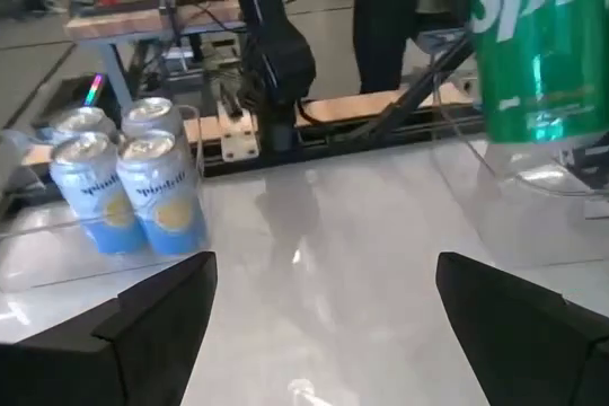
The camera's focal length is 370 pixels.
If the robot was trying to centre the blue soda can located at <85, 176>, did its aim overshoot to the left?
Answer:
No.
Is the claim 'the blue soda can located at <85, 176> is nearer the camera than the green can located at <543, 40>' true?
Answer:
No.
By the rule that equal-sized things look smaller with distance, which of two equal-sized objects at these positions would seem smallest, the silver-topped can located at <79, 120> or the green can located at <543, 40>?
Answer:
The silver-topped can.
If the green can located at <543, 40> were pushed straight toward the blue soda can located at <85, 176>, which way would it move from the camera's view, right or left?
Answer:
Left.
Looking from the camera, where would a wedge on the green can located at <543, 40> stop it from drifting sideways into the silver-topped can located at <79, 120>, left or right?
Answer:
Left.
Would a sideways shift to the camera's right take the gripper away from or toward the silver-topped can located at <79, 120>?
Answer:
Away from.
